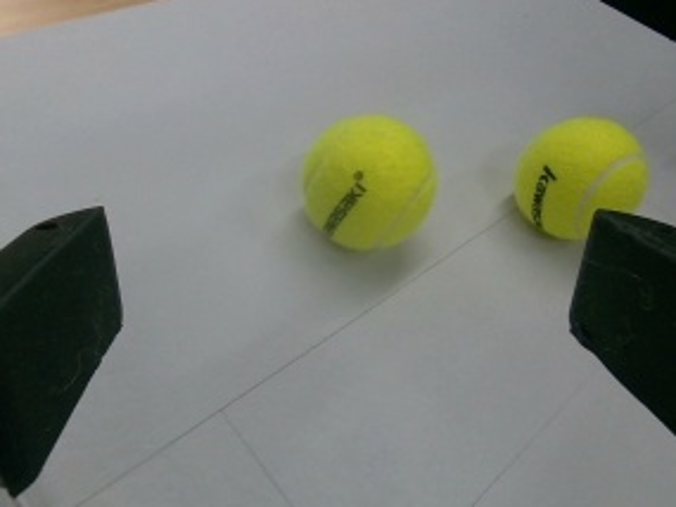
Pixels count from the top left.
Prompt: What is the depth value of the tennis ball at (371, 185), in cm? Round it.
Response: 23

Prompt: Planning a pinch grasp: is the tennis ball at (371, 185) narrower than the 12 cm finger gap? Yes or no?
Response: yes

